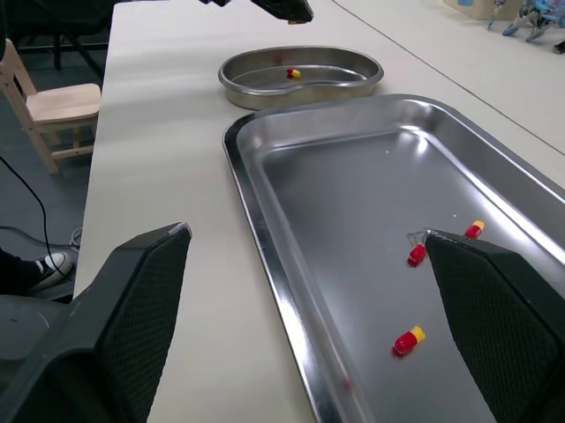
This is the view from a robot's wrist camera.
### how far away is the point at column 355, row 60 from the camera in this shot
around 39.5 centimetres

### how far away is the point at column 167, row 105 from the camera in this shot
around 34.8 centimetres

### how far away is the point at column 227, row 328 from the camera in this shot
around 17.9 centimetres

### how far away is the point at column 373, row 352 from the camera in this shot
around 17.3 centimetres

